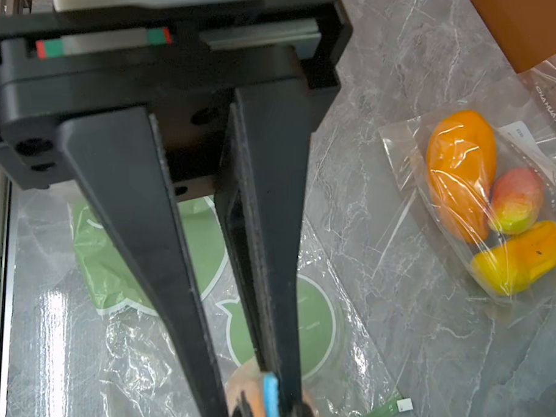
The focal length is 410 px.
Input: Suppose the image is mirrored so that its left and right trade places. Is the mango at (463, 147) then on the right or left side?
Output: Left
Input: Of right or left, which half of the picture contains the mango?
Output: Right
